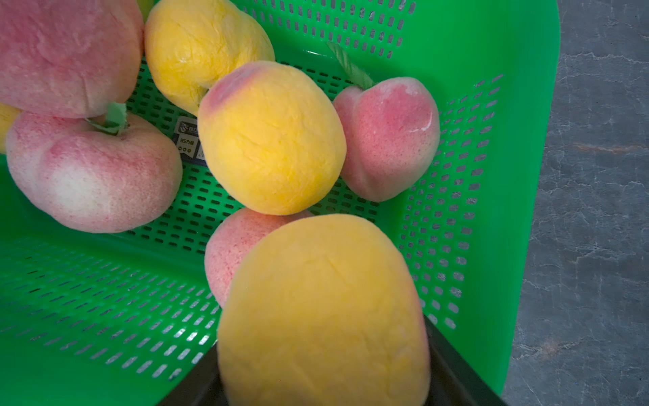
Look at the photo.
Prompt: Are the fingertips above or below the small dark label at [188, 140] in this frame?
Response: below

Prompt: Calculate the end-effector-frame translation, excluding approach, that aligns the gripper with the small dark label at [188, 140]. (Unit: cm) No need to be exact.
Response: 12 left; 4 up

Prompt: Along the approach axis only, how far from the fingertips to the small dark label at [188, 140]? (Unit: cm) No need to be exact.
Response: 13

